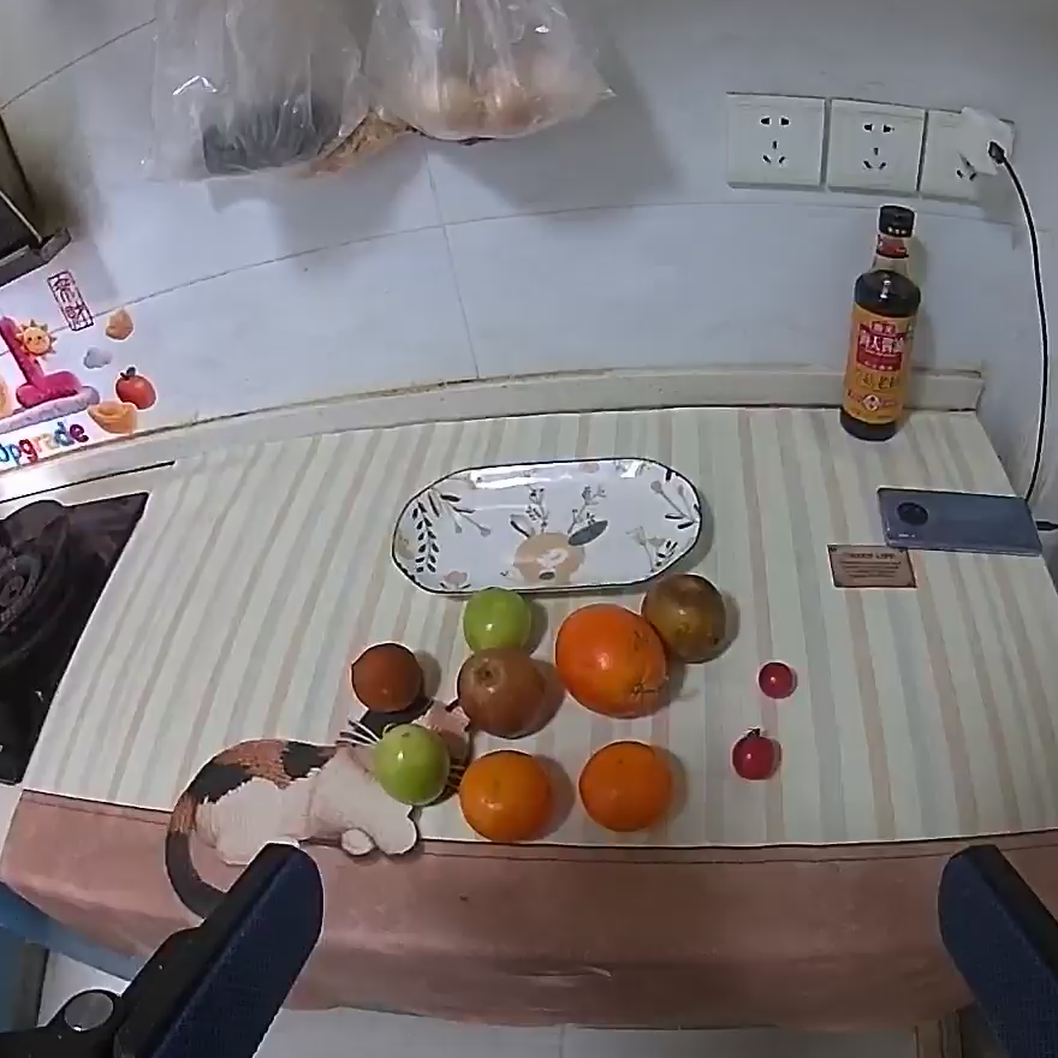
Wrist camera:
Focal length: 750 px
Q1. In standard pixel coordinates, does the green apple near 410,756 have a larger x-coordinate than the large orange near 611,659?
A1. no

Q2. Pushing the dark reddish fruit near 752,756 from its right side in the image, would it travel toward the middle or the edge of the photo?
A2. the middle

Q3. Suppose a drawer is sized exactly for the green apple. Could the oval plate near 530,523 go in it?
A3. no

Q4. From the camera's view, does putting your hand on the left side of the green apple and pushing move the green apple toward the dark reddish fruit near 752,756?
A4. yes

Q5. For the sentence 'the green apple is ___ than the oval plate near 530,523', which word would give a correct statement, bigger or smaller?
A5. smaller

